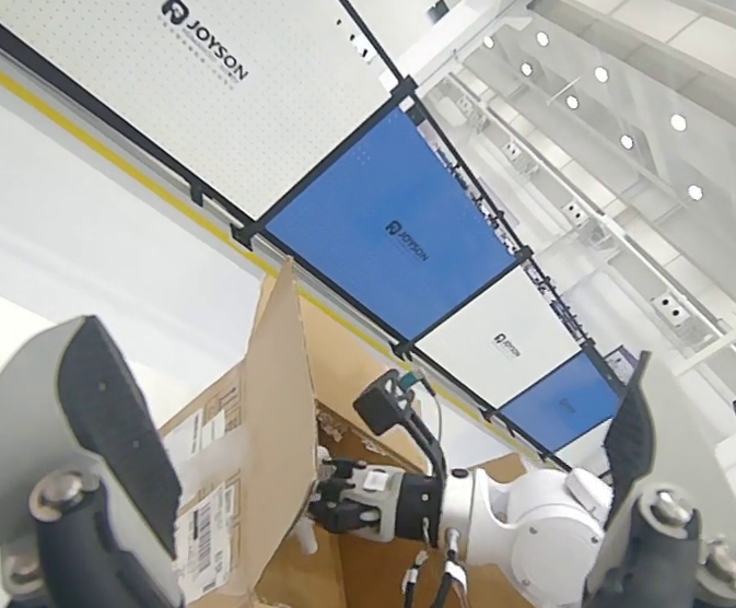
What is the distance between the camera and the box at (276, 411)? Approx. 35.7cm.
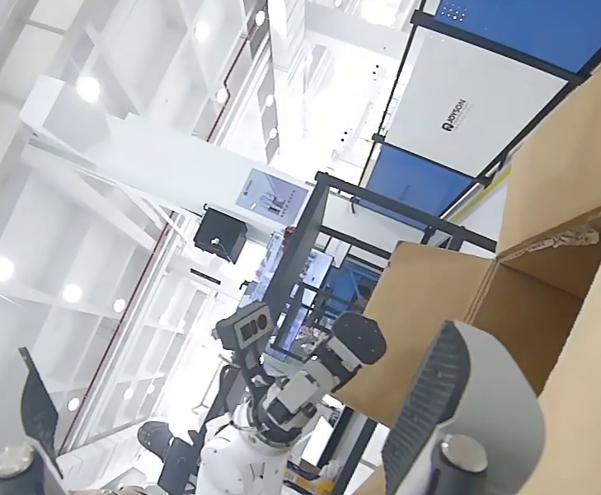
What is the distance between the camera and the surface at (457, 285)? Approx. 49.7cm.
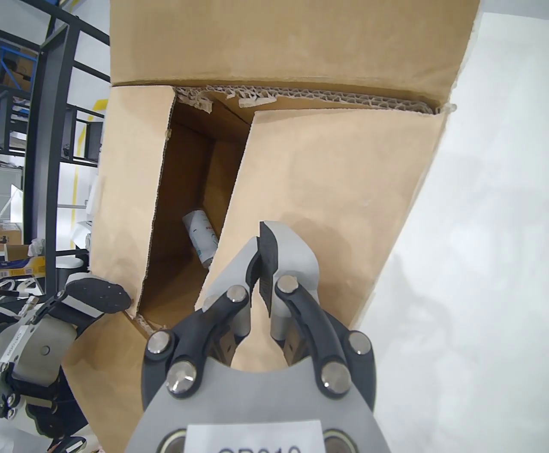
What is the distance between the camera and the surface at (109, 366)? Approx. 20.1cm.
